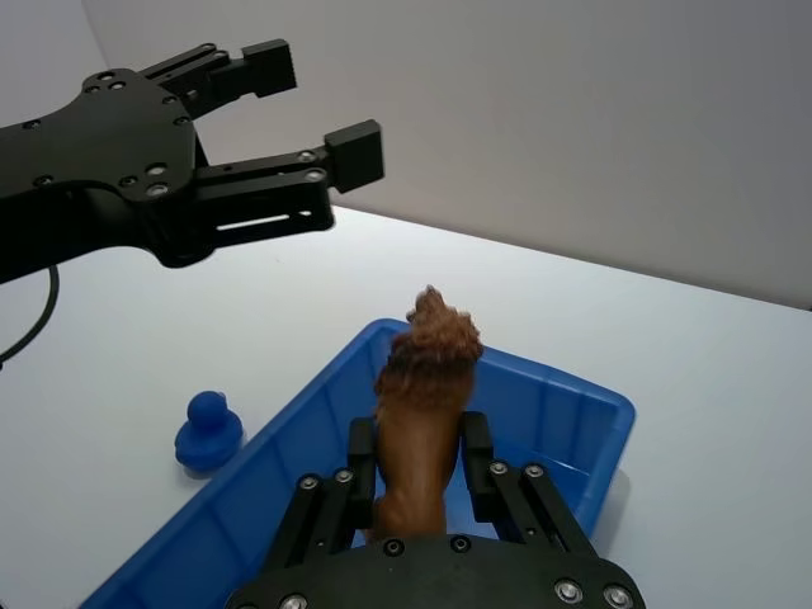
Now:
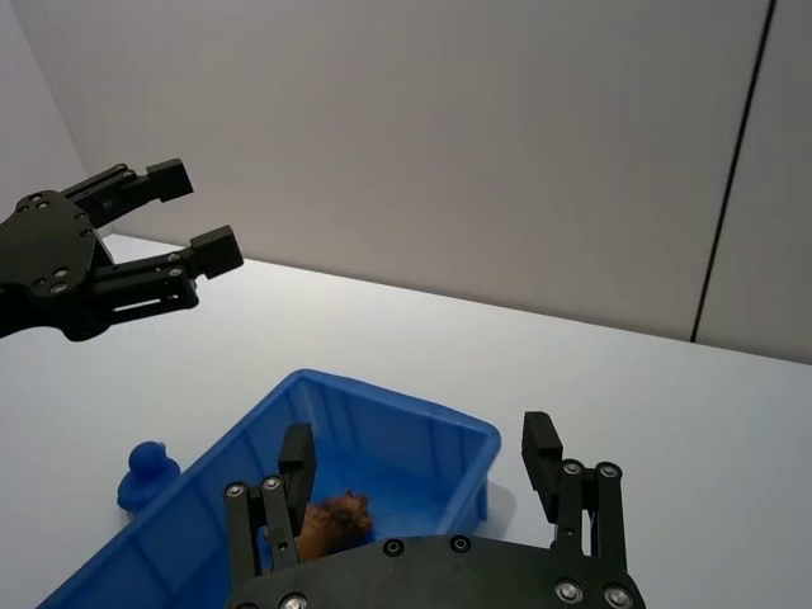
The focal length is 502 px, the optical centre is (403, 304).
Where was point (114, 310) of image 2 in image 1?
[220, 228]
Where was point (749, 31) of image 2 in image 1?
out of view
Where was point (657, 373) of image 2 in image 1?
[780, 343]
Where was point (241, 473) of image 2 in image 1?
[321, 437]
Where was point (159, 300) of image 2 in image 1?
[284, 216]
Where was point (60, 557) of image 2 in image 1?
[116, 510]
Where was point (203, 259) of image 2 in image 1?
[336, 167]
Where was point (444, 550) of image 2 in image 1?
on the gripper
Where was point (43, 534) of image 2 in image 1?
[96, 484]
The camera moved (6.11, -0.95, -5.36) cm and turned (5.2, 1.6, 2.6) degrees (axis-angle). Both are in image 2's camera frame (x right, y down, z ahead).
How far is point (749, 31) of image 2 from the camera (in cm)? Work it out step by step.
In image 1: out of view, so can't triangulate
Estimated depth ≈ 36.0 cm
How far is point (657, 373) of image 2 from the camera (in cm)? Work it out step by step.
In image 1: (780, 343)
Lens distortion: small
Corrected for the turn = (780, 343) rotated by (-5.2, -1.6, -2.6) degrees = (764, 371)
Shift in x = 764 - 657 = 107 px
Pixels from centre = 764 - 403 = 361 px
Depth = (focal length · move right - pixels from centre · move ahead) / shift = (502 · 6.11 - 361 · (-5.36)) / 107 = (3067.22 - (-1934.96)) / 107 = 5002.18 / 107 = 46.7 cm
